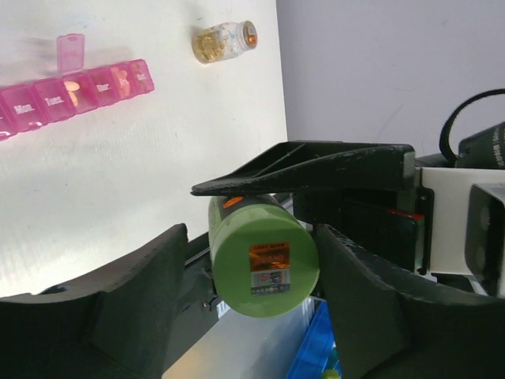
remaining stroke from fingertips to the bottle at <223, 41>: 384 millimeters
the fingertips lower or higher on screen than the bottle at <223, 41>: lower
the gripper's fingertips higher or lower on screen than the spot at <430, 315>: higher
